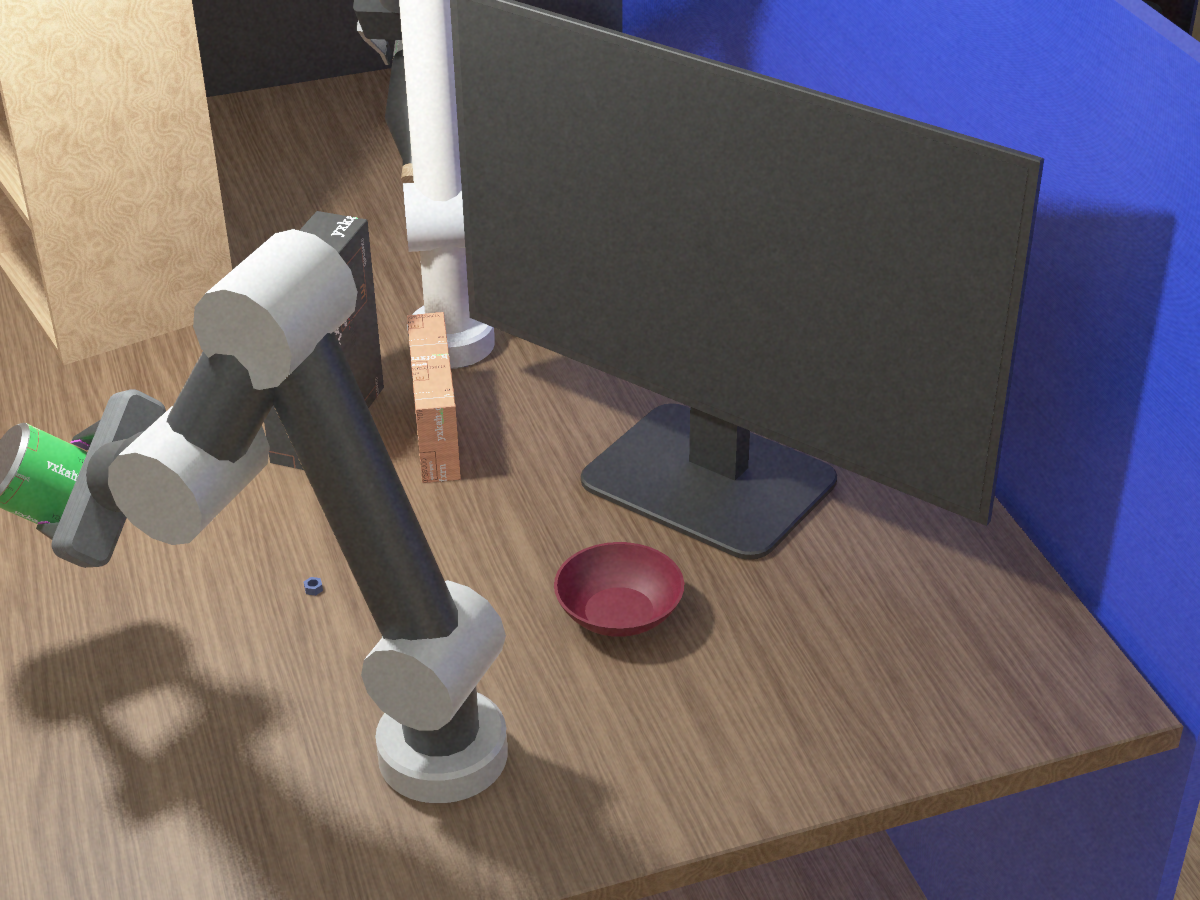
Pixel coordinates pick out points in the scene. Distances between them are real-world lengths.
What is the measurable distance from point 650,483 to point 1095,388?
1.482 feet

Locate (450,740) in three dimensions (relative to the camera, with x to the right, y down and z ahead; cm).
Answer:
(-12.3, 23.8, 155.3)

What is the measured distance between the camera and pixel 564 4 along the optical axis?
2.690 m

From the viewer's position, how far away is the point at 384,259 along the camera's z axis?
7.386 feet

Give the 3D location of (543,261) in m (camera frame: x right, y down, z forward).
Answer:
(-0.056, -0.187, 1.879)

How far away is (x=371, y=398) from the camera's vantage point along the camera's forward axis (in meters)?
2.013

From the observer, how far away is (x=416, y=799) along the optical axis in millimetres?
1564

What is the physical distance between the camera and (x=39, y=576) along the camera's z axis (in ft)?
5.906

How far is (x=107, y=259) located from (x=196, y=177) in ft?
0.428

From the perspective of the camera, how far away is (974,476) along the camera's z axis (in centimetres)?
168.8

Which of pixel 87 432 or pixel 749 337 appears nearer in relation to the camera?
pixel 87 432

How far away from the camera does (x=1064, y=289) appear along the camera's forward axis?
5.541ft

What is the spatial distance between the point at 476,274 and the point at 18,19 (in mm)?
512

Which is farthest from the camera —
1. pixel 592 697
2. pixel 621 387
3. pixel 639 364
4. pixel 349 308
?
pixel 621 387

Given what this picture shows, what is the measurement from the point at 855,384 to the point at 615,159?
30.4cm

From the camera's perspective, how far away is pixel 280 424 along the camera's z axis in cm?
189.9

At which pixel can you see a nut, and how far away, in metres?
(314,583), 1.783 metres

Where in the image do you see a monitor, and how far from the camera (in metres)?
(742, 270), 1.728 metres

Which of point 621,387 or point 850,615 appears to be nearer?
point 850,615
